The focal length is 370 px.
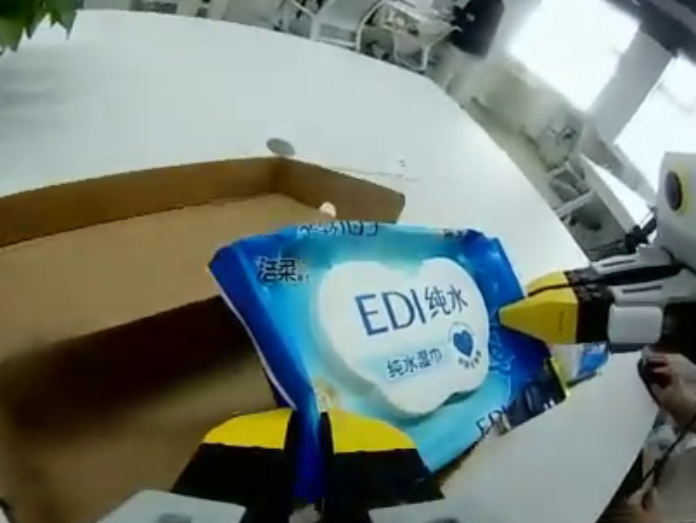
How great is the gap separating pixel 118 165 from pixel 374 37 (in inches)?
120.36

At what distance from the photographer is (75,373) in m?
0.16

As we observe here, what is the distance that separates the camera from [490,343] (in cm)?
18.9

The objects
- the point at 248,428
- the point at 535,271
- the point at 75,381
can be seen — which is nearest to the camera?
the point at 248,428

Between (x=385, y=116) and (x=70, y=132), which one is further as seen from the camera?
(x=385, y=116)

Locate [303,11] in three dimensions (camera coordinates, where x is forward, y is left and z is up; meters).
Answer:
(2.025, 0.259, 1.678)

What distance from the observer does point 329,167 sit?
1.587 ft

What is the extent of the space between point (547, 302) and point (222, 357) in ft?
0.72

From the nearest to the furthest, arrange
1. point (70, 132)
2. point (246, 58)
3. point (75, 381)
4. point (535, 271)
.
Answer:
1. point (75, 381)
2. point (70, 132)
3. point (535, 271)
4. point (246, 58)

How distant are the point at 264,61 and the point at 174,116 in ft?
1.06

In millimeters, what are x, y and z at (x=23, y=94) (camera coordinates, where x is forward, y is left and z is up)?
(316, 449, 230)

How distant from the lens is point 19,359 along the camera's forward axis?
0.12 meters

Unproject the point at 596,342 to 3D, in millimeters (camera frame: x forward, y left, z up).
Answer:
(157, -132, -44)

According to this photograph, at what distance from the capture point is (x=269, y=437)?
9.0 centimetres

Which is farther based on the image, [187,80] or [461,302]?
[187,80]

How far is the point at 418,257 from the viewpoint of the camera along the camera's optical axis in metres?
0.18

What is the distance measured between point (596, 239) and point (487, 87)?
278.5cm

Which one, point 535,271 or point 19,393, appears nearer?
point 19,393

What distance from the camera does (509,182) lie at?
2.527ft

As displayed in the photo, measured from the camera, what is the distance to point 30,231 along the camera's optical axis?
0.21 m

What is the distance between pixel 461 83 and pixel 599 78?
6.546 ft

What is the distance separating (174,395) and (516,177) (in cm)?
85.7

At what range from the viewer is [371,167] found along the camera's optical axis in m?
0.53
